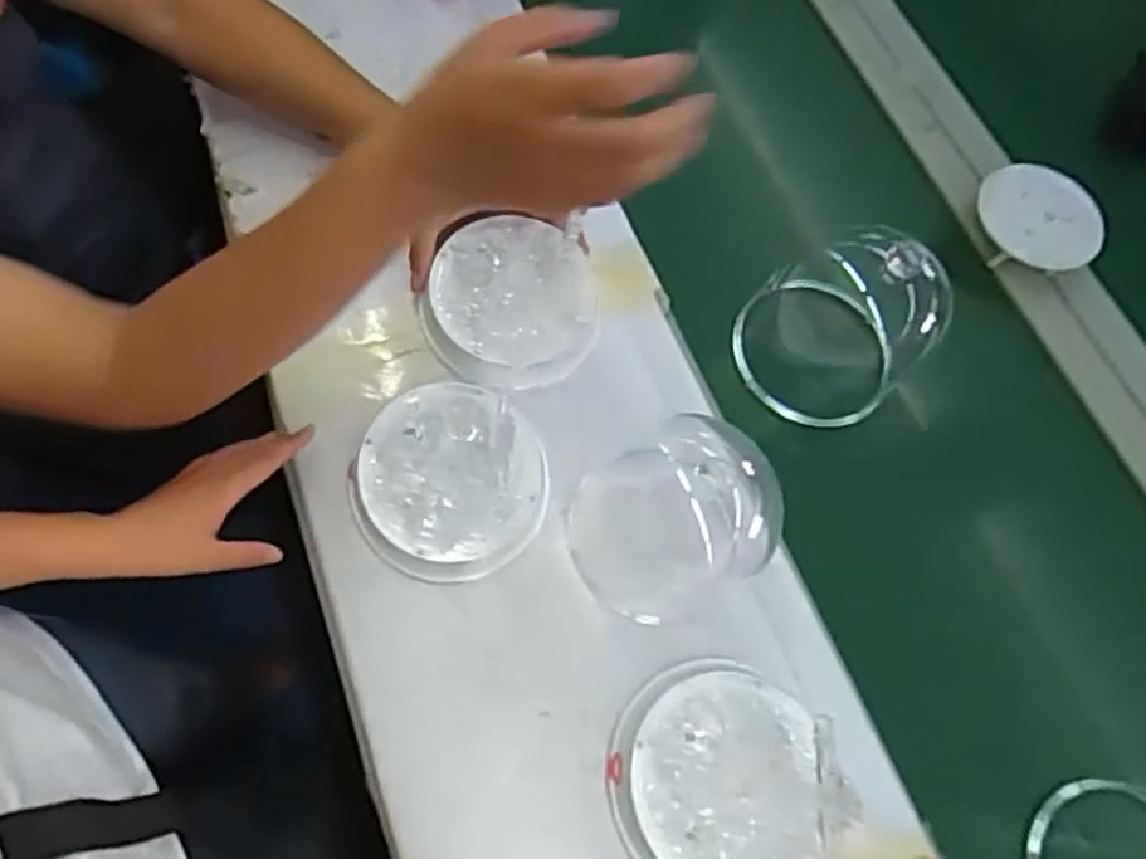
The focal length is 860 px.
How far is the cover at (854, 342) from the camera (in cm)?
65.3
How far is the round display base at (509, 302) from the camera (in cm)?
70.8
